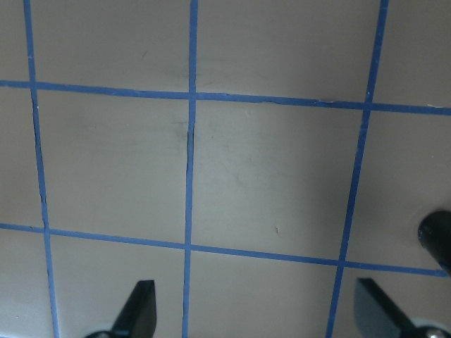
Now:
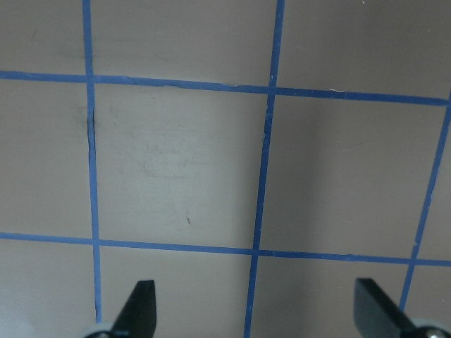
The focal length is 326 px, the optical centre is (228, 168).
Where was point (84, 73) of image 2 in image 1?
[187, 90]
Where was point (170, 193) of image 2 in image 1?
[261, 203]
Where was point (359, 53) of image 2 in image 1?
out of view
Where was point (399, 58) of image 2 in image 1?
out of view
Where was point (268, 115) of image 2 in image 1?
[362, 130]
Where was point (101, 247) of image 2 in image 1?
[192, 252]
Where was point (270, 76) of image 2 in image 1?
[367, 92]
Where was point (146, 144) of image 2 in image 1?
[240, 157]
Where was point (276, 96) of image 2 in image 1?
[372, 111]
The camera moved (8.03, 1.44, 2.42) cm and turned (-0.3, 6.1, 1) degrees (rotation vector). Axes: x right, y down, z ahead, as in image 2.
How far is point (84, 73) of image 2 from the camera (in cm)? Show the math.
In image 1: (187, 90)
Lens distortion: small
Without the rotation = (187, 90) rotated by (0.3, -6.1, -1) degrees = (150, 88)
Disparity in x = 150 - 84 = 66 px
Pixels from centre = 150 - 228 = -78 px
Depth = (focal length * move right - pixels from centre * move ahead) / disparity = (326 * 8.03 - (-78) * 2.42) / 66 = (2617.78 - (-188.76)) / 66 = 2806.54 / 66 = 42.5 cm
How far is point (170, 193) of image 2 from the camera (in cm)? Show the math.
In image 1: (261, 203)
Lens distortion: small
Without the rotation = (261, 203) rotated by (0.3, -6.1, -1) degrees = (227, 201)
Disparity in x = 227 - 170 = 57 px
Pixels from centre = 227 - 228 = -1 px
Depth = (focal length * move right - pixels from centre * move ahead) / disparity = (326 * 8.03 - (-1) * 2.42) / 57 = (2617.78 - (-2.42)) / 57 = 2620.2 / 57 = 46.0 cm
